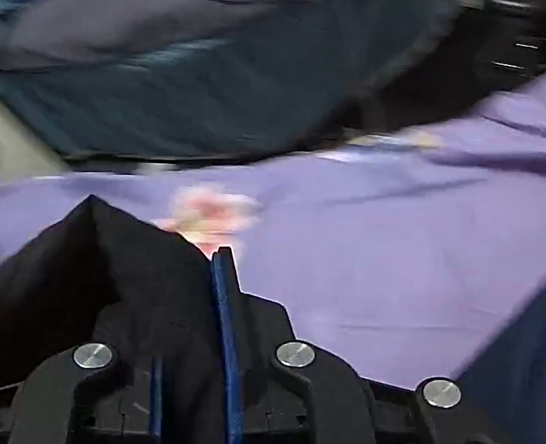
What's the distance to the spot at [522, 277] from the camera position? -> around 40.6 cm
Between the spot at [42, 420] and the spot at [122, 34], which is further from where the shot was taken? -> the spot at [122, 34]
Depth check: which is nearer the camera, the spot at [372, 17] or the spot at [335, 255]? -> the spot at [335, 255]
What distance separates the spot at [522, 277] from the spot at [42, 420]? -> around 43.2 cm
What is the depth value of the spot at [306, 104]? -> around 104.0 cm
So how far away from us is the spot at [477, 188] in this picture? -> around 46.4 cm
